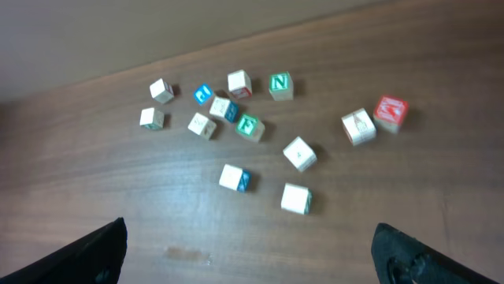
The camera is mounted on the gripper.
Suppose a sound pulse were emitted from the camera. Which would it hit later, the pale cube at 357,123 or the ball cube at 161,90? The ball cube
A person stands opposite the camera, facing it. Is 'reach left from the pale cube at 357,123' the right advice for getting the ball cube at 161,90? No
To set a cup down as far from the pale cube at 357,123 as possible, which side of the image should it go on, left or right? Left
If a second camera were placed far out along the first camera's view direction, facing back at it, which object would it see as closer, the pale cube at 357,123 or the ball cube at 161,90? The ball cube
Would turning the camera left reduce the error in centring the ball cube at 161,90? Yes
